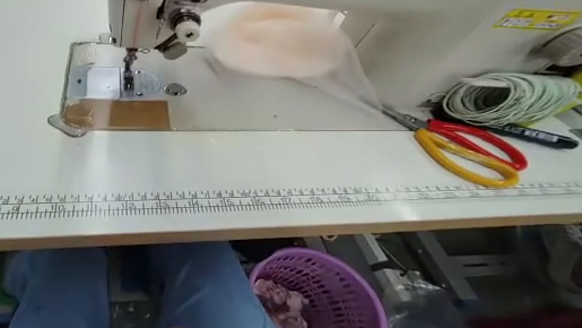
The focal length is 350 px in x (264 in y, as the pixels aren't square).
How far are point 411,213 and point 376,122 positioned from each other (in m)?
0.130

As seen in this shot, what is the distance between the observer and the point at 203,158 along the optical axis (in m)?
0.306

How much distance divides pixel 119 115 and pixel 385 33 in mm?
286

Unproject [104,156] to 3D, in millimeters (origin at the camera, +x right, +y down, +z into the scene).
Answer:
(-150, -4, 267)

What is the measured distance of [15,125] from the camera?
9.73 inches

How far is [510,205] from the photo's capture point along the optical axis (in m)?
0.421

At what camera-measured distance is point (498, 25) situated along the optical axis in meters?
0.353

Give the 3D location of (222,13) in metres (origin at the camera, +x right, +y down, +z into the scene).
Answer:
(-0.077, -0.249, 0.412)

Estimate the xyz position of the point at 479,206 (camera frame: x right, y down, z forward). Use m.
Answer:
(0.152, 0.043, 0.403)

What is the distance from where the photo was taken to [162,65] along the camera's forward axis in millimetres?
364

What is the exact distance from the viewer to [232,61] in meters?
0.399

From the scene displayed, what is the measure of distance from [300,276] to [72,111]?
0.897m

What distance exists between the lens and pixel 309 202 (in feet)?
1.062

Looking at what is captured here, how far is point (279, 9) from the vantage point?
0.446 metres

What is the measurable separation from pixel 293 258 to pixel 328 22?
2.489ft

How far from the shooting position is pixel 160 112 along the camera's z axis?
1.051ft

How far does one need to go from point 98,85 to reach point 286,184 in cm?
22.1
